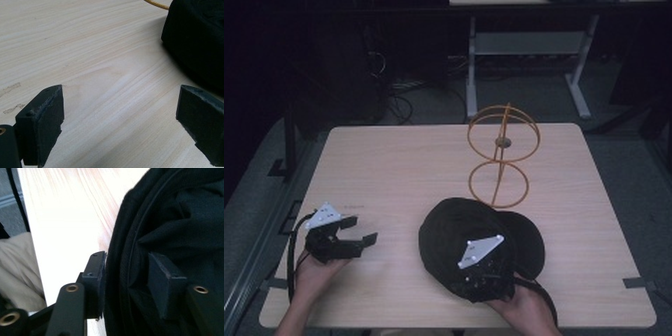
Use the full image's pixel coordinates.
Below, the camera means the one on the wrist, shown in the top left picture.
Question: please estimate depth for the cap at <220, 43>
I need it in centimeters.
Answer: I'd say 17.6 cm.

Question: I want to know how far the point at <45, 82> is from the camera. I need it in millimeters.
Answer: It's roughly 176 mm from the lens.

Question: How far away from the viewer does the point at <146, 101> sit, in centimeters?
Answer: 17.9 cm, roughly.

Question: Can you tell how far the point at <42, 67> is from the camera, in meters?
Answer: Depth: 0.188 m.

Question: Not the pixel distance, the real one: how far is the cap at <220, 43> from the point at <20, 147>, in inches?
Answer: roughly 7.9 in

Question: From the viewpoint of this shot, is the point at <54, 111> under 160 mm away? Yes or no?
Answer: Yes

